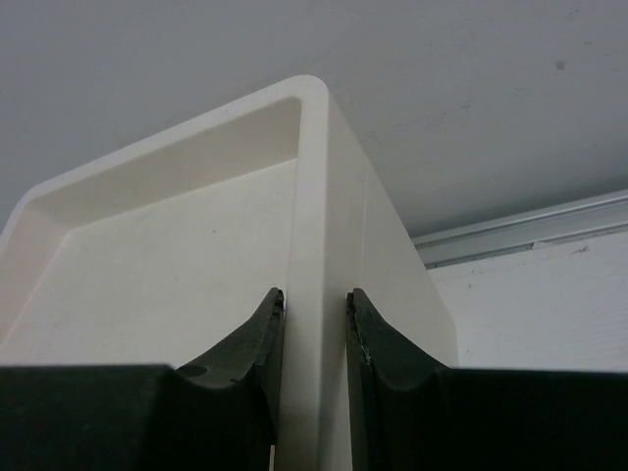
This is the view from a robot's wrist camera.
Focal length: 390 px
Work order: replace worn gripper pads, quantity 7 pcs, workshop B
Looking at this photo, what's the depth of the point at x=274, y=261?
0.191 metres
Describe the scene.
A white, box-like object with a raised rim and rounded corners fills much of the left and centre of the view, with its edge between two black gripper fingers. Behind it are a plain grey surface and a metallic strip running along the right side, above a white surface.
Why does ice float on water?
Ice floats because it is less dense than liquid water.
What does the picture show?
A black gripper has its two fingers on either side of the edge of a white, box-like object with a raised rim.
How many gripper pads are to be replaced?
The work order calls for 7 pcs.
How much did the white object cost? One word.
Unknown
